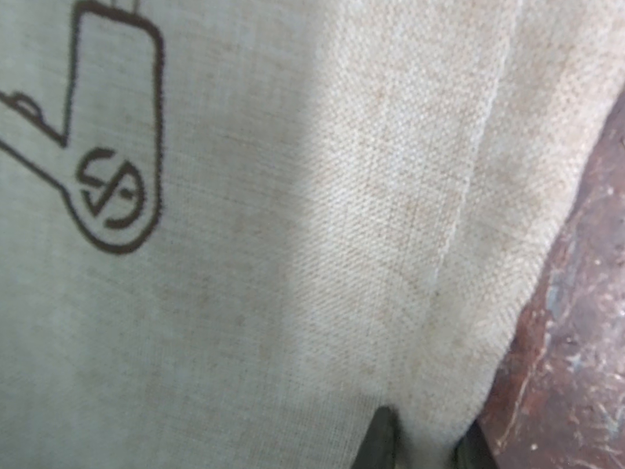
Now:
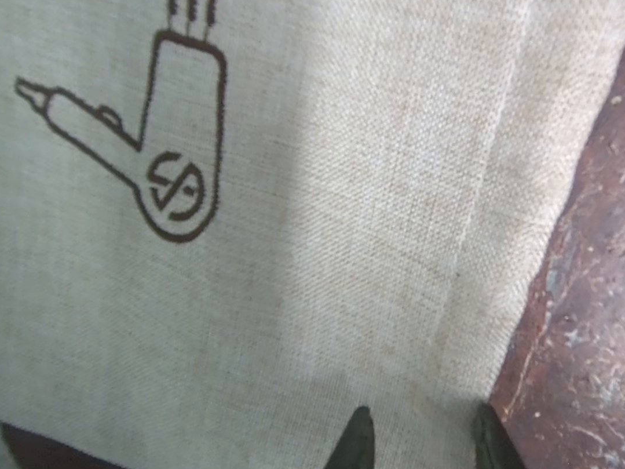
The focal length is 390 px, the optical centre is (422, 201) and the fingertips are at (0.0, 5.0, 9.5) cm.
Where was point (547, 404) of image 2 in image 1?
[545, 436]
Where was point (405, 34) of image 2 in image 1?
[380, 6]
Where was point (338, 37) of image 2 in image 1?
[298, 10]
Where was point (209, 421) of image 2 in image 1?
[164, 452]
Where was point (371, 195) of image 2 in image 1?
[343, 197]
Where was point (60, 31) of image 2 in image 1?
out of view
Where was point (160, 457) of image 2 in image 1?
out of view
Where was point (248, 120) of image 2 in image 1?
[192, 110]
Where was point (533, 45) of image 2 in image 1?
[532, 18]
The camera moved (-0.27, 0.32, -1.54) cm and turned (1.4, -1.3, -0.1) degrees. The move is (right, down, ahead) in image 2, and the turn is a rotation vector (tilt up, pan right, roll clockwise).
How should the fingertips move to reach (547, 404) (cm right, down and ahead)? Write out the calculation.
Same point in image 1: (545, 436)
Lens distortion: small
With the camera's turn undone = (545, 436) rotated by (-1.4, 1.3, 0.1) degrees = (556, 451)
Shift in y = 451 - 404 = 47 px
Pixels from centre = 451 - 201 = 250 px
Depth = (focal length * move down - pixels from centre * move ahead) / shift = (390 * 0.32 - 250 * (-1.54)) / 47 = (124.8 - (-385)) / 47 = 509.8 / 47 = 10.8 cm
Right of the camera ~ 3.5 cm
Down from the camera ~ 5.3 cm
From the fingertips = (right, down, depth) - fingertips = (3.5, 5.3, 10.8) - (0.0, 5.0, 9.5) = (3.5, 0.3, 1.3) cm
Between the fingers? maybe
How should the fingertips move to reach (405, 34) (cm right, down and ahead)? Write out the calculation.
Same point in image 1: (380, 6)
Lens distortion: small
With the camera's turn undone = (380, 6) rotated by (-1.4, 1.3, 0.1) degrees = (390, 18)
Shift in y = 18 - 34 = -16 px
Pixels from centre = 18 - 201 = -183 px
Depth = (focal length * move down - pixels from centre * move ahead) / shift = (390 * 0.32 - (-183) * (-1.54)) / (-16) = (124.8 - 281.82) / (-16) = -157.02 / (-16) = 9.8 cm
Right of the camera ~ -0.4 cm
Down from the camera ~ -3.9 cm
From the fingertips = (right, down, depth) - fingertips = (-0.4, -3.9, 9.8) - (0.0, 5.0, 9.5) = (-0.4, -8.9, 0.3) cm
Between the fingers? no
